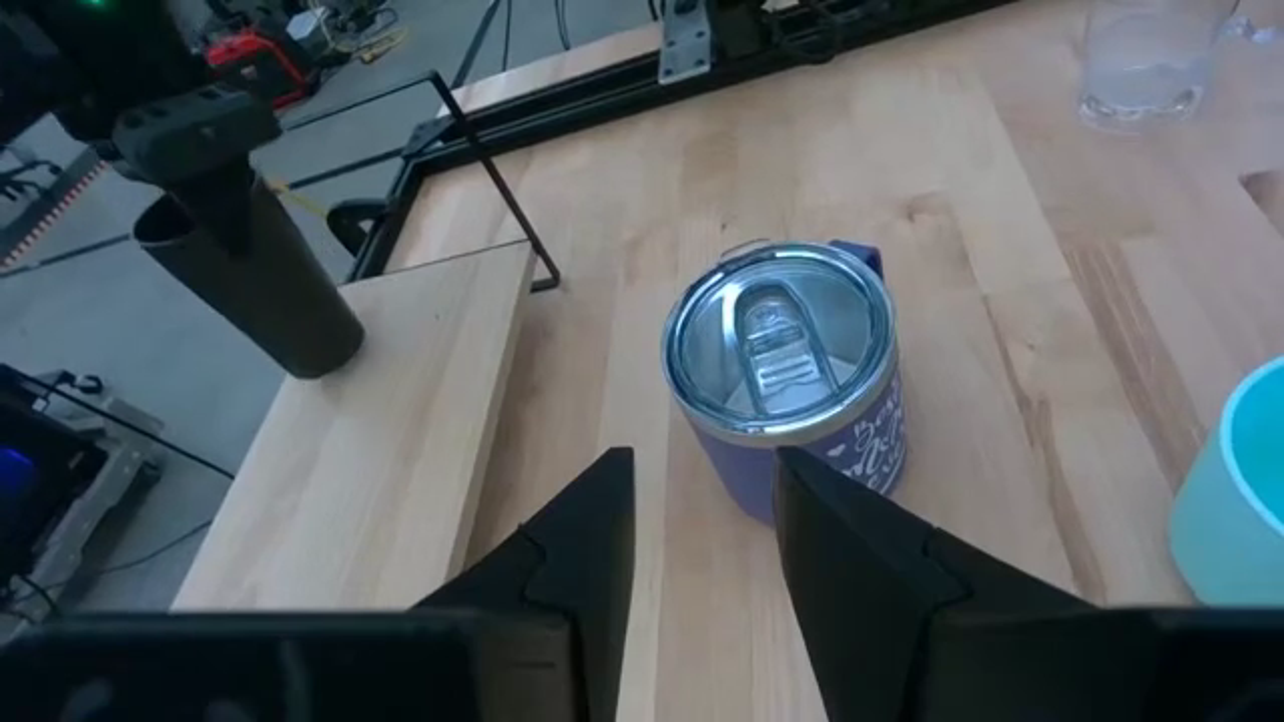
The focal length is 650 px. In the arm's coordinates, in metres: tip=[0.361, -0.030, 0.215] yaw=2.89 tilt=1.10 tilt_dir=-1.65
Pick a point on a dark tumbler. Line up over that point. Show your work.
Dark tumbler: pixel (255, 279)
Where the gripper would land: below the image
Offset right in the image ~ -0.272 m
Offset up in the image ~ 0.227 m
Image right, in the arm's axes = (cos(yaw), sin(yaw)) = (cos(2.89), sin(2.89)) = (-0.969, 0.249)
Image up, in the arm's axes = (-sin(yaw), cos(yaw)) = (-0.249, -0.969)
Move = offset right * image right + offset up * image up = -0.272 * (-0.969, 0.249) + 0.227 * (-0.249, -0.969) = (0.207, -0.288) m
New position = tip + move = (0.361, -0.030) + (0.207, -0.288) = (0.568, -0.318) m
Length of the move = sqrt(0.207**2 + (-0.288)**2) = 0.355 m
Lined up before the move (within 0.02 m)? 0.355 >= 0.02, so no
